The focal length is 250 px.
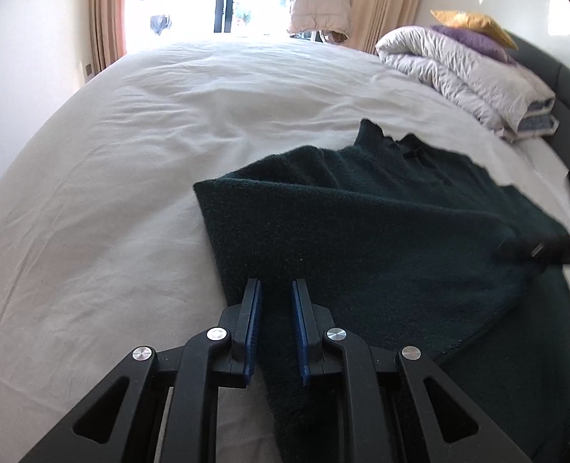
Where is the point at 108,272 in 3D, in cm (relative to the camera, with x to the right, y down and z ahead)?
(-12.0, 2.9, 13.6)

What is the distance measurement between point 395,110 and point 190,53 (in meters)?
0.60

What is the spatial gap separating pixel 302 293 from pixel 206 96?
34.6cm

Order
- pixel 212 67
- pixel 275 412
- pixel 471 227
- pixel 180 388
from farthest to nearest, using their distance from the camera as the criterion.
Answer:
pixel 212 67 → pixel 471 227 → pixel 275 412 → pixel 180 388

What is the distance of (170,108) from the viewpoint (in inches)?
11.51

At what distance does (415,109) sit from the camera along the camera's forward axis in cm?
53.0

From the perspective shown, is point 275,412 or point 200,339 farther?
point 275,412

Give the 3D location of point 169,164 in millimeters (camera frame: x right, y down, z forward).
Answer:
(-109, -63, 211)

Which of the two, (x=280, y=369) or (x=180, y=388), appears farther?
(x=280, y=369)

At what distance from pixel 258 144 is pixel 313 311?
0.22 m

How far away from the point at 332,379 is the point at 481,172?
46.6cm

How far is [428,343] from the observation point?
0.12 metres

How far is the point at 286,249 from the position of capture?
154 mm

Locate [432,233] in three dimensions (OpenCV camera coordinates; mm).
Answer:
(130, 2, 191)

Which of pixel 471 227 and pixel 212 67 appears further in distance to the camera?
pixel 212 67

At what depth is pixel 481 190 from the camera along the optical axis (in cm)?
30.1

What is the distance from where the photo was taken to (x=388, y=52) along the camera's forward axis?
119.4 centimetres

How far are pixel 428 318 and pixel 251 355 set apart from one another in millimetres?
126

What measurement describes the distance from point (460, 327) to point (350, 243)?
10.5 cm

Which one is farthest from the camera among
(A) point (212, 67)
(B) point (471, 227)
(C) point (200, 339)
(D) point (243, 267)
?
(A) point (212, 67)

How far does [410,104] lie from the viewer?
550mm

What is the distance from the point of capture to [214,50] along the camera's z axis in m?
0.63

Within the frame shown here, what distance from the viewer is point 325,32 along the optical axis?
1861 millimetres
